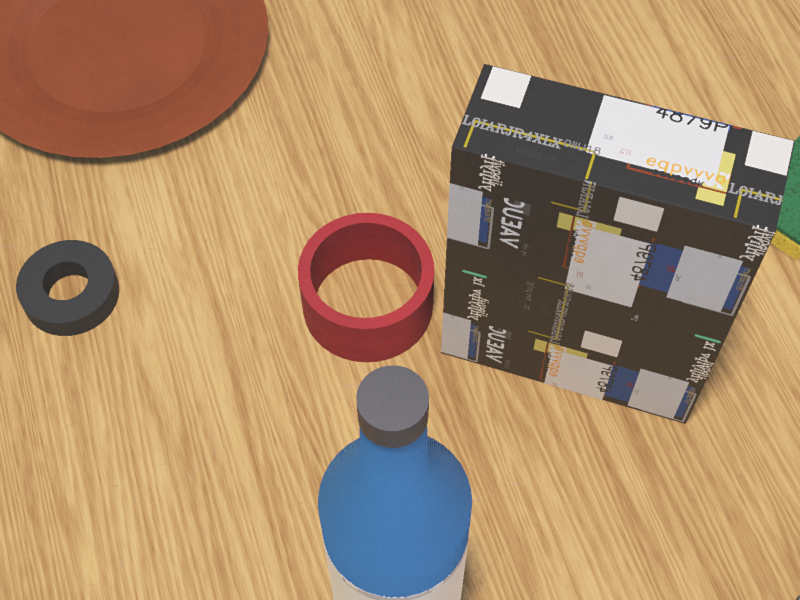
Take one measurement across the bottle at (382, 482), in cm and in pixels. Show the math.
Physical span: about 7.2 cm
Opposite edges: (321, 482), (468, 482)
Span in pixels = 468 - 321 = 147 px
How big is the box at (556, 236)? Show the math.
Physical span: about 17.2 cm
Opposite edges: (448, 209), (750, 284)
Span in pixels = sqrt((750 - 448)^2 + (284 - 209)^2) = 311 px
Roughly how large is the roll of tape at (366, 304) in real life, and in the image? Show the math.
Physical span: about 10.4 cm
Opposite edges: (366, 213), (366, 362)
Span in pixels = 362 - 213 = 149 px
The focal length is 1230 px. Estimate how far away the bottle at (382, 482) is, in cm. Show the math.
Distance from the camera = focal length * physical span / span in pixels = 1230 * 7.2 / 147 = 60.2 cm
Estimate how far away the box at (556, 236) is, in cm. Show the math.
Distance from the camera = focal length * physical span / span in pixels = 1230 * 17.2 / 311 = 68.0 cm
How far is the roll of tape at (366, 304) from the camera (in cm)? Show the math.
Distance from the camera = focal length * physical span / span in pixels = 1230 * 10.4 / 149 = 85.9 cm
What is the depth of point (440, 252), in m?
0.897
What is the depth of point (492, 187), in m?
0.671
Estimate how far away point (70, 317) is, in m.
0.849
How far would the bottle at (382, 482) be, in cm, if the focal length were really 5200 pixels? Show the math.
Distance from the camera = focal length * physical span / span in pixels = 5200 * 7.2 / 147 = 254.7 cm
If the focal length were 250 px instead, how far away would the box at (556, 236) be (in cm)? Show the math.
Distance from the camera = focal length * physical span / span in pixels = 250 * 17.2 / 311 = 13.8 cm
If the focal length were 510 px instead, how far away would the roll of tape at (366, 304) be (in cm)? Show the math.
Distance from the camera = focal length * physical span / span in pixels = 510 * 10.4 / 149 = 35.6 cm
